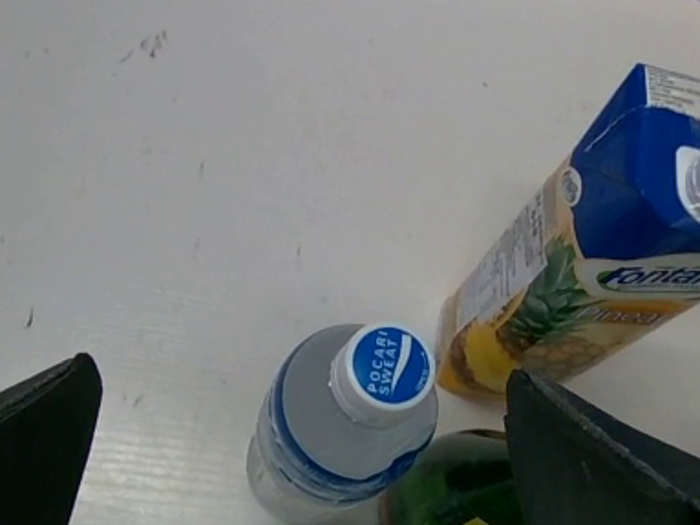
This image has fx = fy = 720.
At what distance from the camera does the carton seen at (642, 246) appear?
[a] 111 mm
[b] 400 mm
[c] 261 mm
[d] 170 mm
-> c
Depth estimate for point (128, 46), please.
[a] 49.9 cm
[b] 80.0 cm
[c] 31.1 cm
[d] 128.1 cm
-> a
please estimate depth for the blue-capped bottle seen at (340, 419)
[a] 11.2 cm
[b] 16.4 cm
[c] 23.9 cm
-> c
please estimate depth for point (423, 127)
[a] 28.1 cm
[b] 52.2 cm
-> b
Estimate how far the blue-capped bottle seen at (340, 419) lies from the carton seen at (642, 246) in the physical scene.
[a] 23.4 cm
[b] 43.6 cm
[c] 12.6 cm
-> c
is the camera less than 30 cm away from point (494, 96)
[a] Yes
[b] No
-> b
